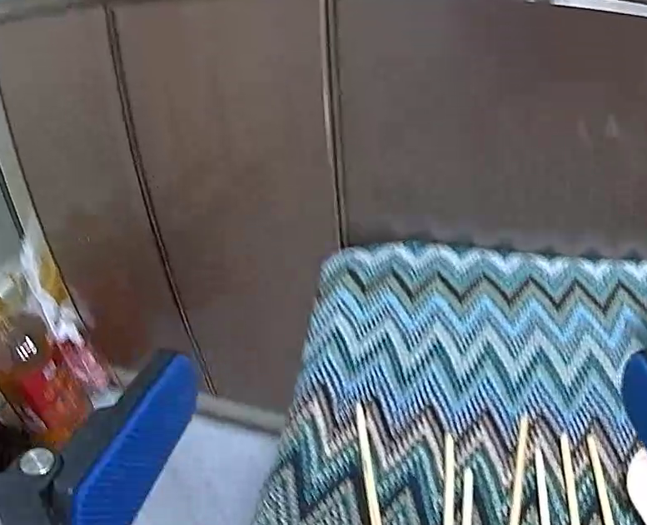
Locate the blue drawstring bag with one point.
This image doesn't seem to have a blue drawstring bag in it.

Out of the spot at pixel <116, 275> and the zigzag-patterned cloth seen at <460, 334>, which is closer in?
the zigzag-patterned cloth seen at <460, 334>

